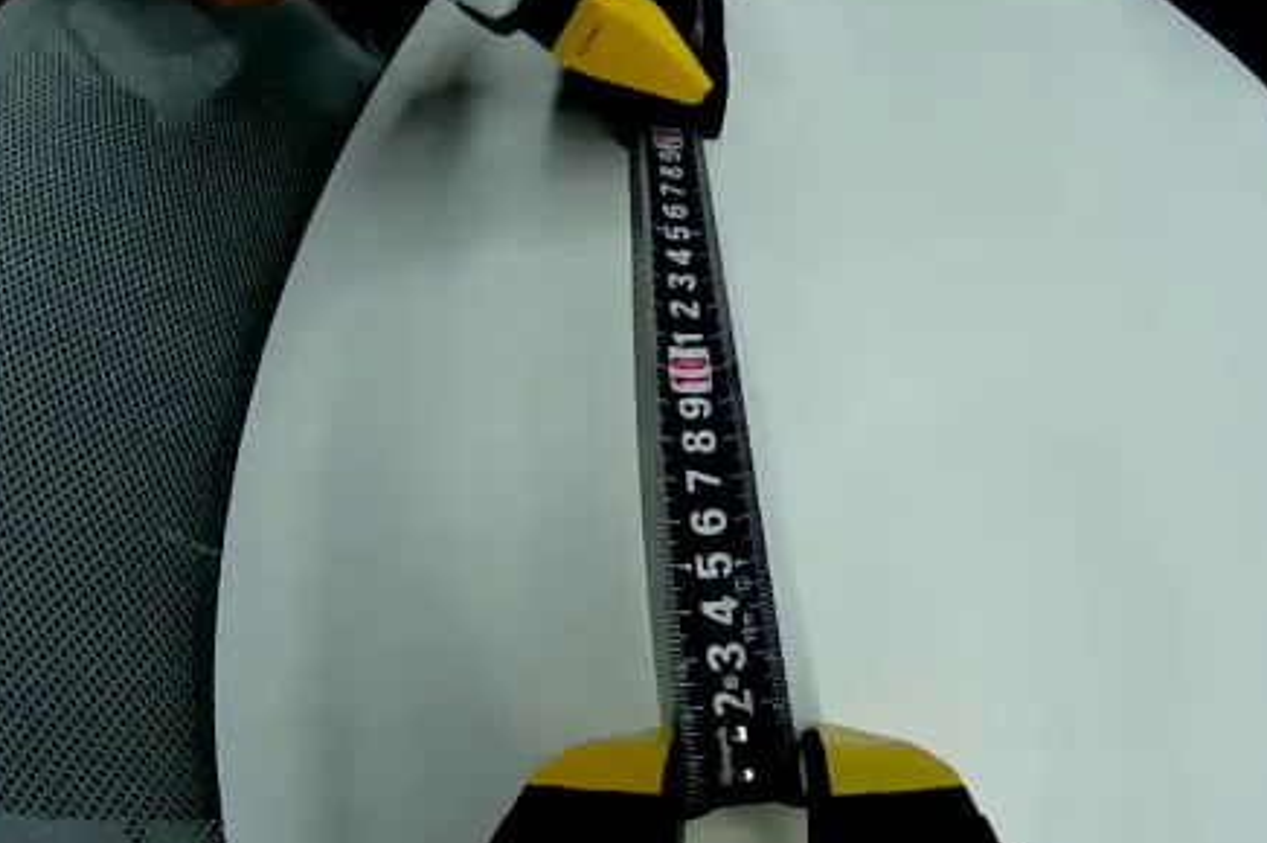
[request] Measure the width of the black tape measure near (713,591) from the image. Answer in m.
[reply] about 0.024 m
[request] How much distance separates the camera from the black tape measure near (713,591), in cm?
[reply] about 12.6 cm
